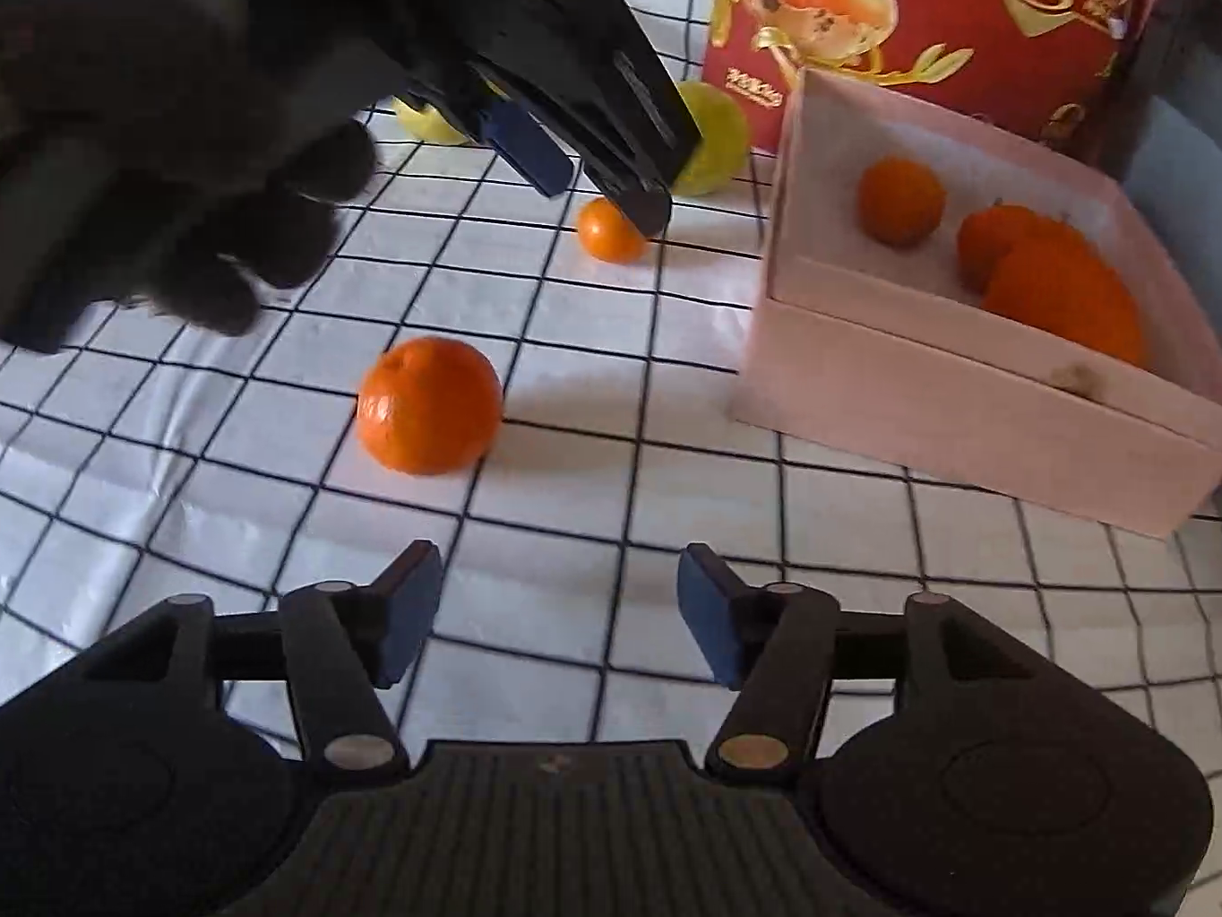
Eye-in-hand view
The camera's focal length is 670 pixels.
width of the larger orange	0.043 m
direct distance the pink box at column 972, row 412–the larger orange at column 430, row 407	0.165 m
